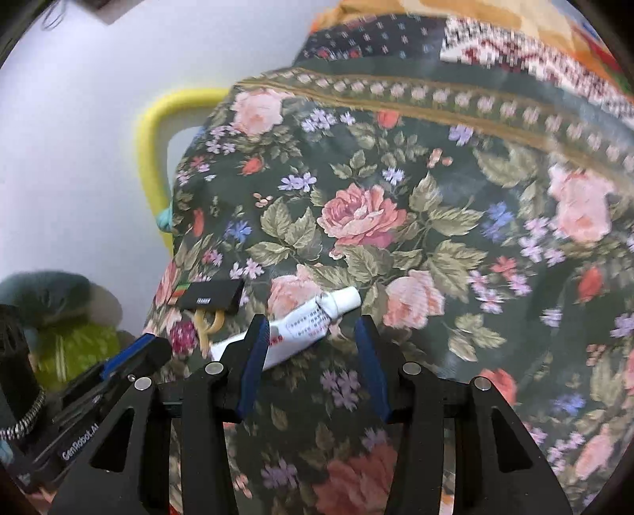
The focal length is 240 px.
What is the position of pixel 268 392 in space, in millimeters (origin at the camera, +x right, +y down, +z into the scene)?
(-27, 86, 143)

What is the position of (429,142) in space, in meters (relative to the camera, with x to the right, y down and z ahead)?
(0.085, -0.085, 0.143)

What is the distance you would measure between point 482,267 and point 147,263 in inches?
35.65

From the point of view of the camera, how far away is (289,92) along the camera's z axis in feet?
0.604

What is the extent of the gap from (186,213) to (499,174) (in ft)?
0.901

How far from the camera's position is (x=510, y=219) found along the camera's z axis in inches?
4.19

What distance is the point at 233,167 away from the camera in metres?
0.202

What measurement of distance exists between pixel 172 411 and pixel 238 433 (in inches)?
4.06

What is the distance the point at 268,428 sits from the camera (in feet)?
0.429

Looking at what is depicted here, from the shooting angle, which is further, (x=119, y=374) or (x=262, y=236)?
(x=262, y=236)

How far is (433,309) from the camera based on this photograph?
10.8 centimetres

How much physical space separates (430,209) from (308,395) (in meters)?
0.132

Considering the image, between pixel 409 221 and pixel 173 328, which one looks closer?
pixel 409 221

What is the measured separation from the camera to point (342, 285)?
151 millimetres

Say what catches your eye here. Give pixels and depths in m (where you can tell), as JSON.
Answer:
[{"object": "white tube", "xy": [300, 323], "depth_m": 0.139}, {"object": "floral quilt", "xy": [396, 222], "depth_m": 0.144}, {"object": "black box", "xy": [210, 298], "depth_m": 0.156}, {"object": "pale yellow ring", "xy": [208, 321]}]

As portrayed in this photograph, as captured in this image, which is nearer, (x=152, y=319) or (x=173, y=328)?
(x=173, y=328)

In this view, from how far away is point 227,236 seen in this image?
0.173 meters

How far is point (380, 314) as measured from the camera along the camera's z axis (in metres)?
0.130
